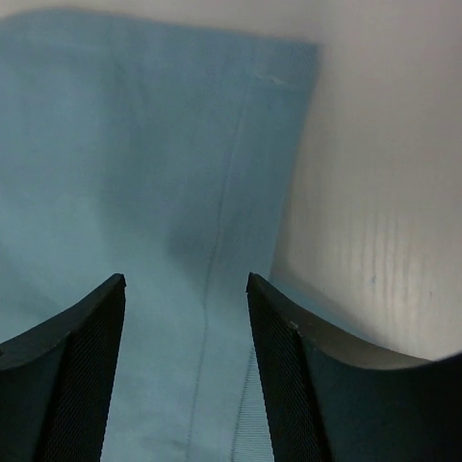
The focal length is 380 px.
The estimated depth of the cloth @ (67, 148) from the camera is twenty-two centimetres.
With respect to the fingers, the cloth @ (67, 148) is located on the left.
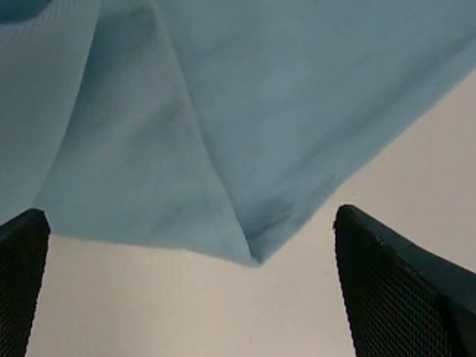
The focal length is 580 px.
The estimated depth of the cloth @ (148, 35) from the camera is twenty-six centimetres.
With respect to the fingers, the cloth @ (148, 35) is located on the left.
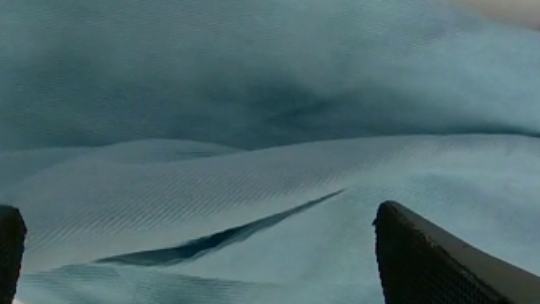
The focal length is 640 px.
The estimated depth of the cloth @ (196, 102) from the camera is twenty-eight centimetres.
